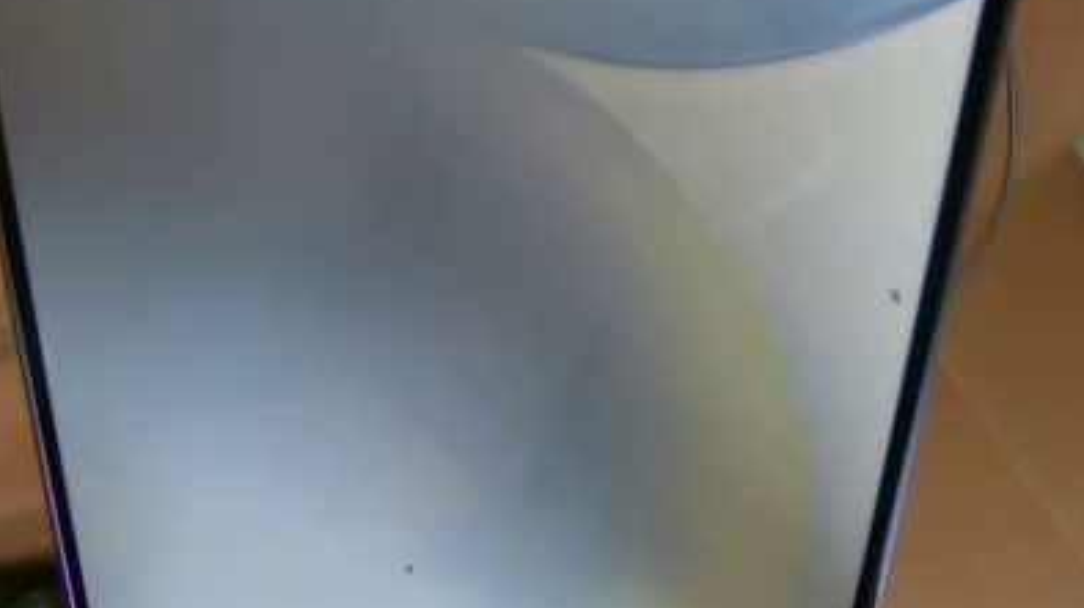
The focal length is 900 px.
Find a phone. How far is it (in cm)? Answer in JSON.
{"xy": [482, 149], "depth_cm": 6.9}
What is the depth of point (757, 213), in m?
0.071
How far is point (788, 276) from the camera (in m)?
0.073
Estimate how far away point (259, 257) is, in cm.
7.1
